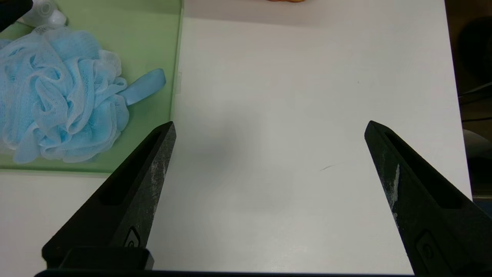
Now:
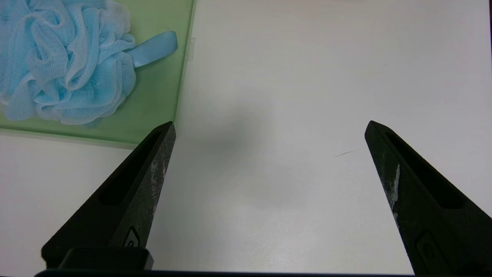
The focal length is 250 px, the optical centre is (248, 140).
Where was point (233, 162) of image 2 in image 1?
[224, 184]
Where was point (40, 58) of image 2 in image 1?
[44, 110]
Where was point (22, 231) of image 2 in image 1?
[30, 264]
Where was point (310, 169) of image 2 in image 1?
[295, 185]
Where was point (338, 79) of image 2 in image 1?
[315, 99]
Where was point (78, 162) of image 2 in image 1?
[80, 194]
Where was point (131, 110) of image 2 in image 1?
[126, 143]
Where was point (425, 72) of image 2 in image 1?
[395, 86]
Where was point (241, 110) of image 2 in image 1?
[227, 135]
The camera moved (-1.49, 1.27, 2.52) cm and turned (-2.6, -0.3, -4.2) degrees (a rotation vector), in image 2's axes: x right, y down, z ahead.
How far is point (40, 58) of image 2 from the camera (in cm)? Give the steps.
Match in image 1: (44, 110)
Lens distortion: small
Corrected for the turn = (44, 110) rotated by (2.6, 0.3, 4.2) degrees = (48, 84)
Parallax in y = 84 - 58 = 26 px
Pixels from centre = 84 - 140 = -56 px
Depth = (focal length · move down - pixels from centre · move ahead) / parallax = (250 · 1.27 - (-56) · 2.52) / 26 = (317.5 - (-141.12)) / 26 = 458.62 / 26 = 17.6 cm
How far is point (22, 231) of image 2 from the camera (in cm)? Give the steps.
Match in image 1: (30, 264)
Lens distortion: small
Corrected for the turn = (30, 264) rotated by (2.6, 0.3, 4.2) degrees = (29, 234)
Parallax in x = 29 - 22 = 7 px, too small to triangulate
Depth by eye ≈ 25.5 cm
